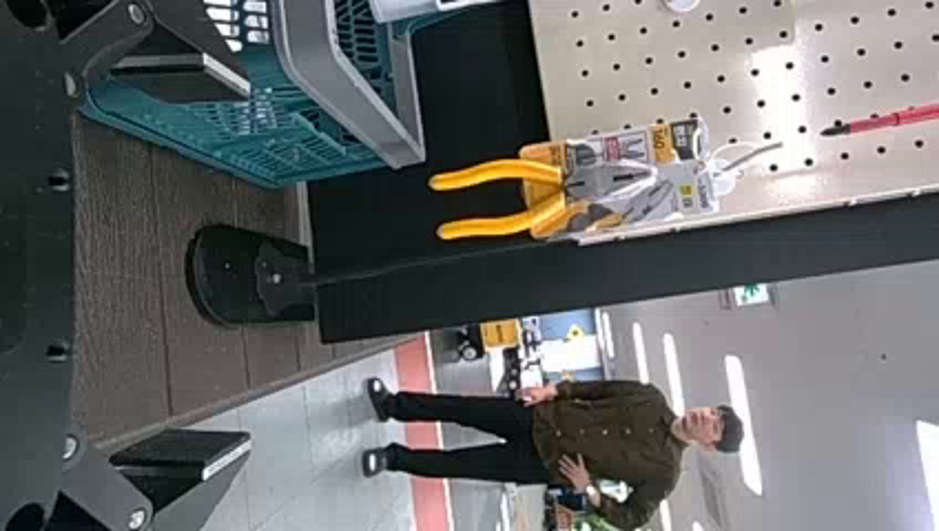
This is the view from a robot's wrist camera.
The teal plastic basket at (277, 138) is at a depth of 13.8 inches.
